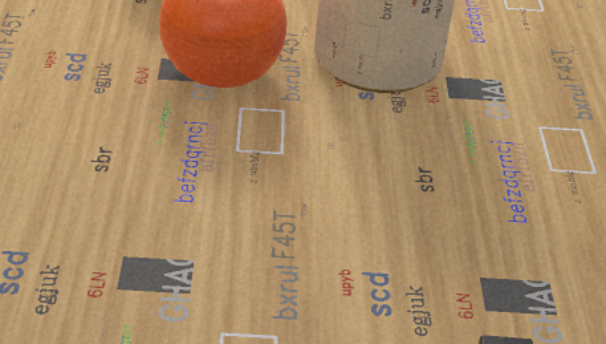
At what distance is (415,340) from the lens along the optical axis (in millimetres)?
451

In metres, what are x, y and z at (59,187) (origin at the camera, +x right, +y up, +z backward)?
(-0.117, -0.008, -0.510)

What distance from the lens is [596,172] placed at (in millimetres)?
551

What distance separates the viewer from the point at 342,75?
0.588 meters

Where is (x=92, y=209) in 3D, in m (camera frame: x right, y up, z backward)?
(-0.099, -0.017, -0.500)

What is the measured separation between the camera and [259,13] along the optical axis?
548mm

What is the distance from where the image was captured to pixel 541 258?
1.632 feet

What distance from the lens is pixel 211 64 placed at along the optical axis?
0.550 meters

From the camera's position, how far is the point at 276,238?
1.621ft

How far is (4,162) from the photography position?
0.521 m

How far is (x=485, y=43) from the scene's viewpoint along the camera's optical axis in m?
0.641
